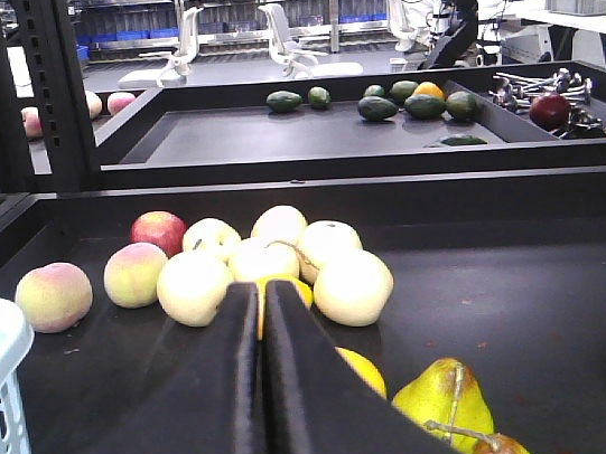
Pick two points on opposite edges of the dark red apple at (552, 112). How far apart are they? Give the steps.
True span ≈ 7.8 cm
Edges: (536, 97), (564, 124)
Apparent span = √((564 − 536)² + (124 − 97)²) = 39 px
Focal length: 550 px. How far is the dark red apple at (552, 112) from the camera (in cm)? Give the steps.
Depth = focal length × true span ÷ apparent span = 550 × 7.8 ÷ 39 = 110.0 cm
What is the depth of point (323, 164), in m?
0.89
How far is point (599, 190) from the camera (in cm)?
76.5
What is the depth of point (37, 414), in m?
0.51
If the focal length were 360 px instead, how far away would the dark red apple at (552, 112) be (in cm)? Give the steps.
Depth = focal length × true span ÷ apparent span = 360 × 7.8 ÷ 39 = 72.0 cm
